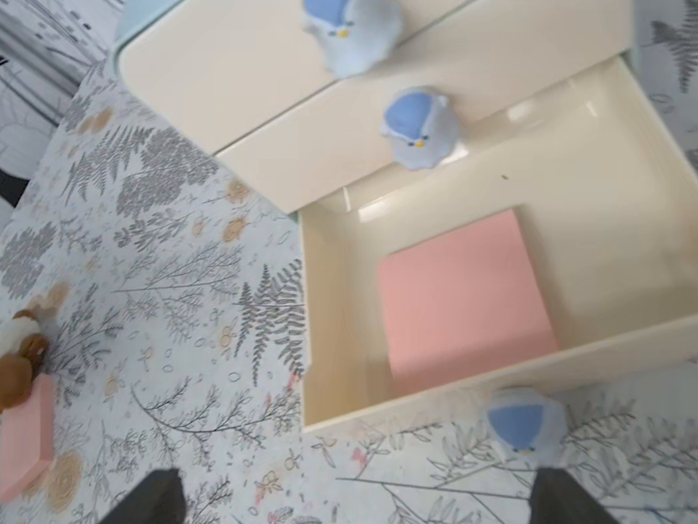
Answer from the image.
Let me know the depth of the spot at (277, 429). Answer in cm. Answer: 26.1
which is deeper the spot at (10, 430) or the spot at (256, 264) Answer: spot at (10, 430)
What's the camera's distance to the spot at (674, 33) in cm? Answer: 22.3
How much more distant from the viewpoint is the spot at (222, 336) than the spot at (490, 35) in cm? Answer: 15.2
